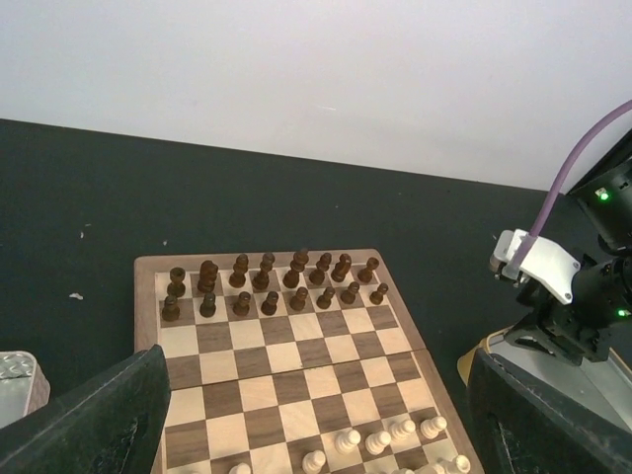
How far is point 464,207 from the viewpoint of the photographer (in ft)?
2.232

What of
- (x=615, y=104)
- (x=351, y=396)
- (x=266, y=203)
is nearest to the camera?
(x=351, y=396)

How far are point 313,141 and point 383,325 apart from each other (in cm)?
35.2

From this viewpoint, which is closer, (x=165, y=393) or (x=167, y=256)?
(x=165, y=393)

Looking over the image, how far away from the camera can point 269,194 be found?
1.808 feet

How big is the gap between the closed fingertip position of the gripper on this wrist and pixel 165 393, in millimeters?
38

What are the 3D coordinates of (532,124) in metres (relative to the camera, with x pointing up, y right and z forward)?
(0.214, 0.401, 0.714)

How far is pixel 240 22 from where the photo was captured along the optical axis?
48.8 centimetres

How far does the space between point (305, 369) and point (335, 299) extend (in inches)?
3.61

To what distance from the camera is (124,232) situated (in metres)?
0.435

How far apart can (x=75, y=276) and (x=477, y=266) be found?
1.710ft

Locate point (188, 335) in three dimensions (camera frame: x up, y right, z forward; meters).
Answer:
(-0.087, -0.118, 0.351)

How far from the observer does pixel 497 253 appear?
0.386m

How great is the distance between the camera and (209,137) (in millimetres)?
605

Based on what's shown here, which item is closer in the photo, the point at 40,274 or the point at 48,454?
the point at 48,454

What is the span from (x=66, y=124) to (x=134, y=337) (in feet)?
1.242

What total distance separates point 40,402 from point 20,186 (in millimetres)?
271

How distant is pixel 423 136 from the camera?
68.5 cm

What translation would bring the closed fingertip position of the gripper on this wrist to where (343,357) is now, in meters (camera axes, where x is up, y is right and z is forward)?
(-0.084, 0.025, 0.287)

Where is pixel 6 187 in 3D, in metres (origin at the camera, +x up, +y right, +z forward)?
(0.059, -0.350, 0.431)

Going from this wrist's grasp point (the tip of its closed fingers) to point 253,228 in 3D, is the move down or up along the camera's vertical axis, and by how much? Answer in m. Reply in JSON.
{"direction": "up", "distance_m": 0.047}

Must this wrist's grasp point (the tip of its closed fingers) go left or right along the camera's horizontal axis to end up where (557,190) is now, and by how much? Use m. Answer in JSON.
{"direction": "right", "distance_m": 0.201}

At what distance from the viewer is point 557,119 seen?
718 mm

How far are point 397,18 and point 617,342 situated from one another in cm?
56.1

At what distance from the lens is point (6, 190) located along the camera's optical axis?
428mm

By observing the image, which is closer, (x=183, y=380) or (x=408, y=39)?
(x=183, y=380)

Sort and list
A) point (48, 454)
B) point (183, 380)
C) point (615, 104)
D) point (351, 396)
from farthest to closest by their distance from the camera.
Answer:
point (615, 104)
point (351, 396)
point (183, 380)
point (48, 454)
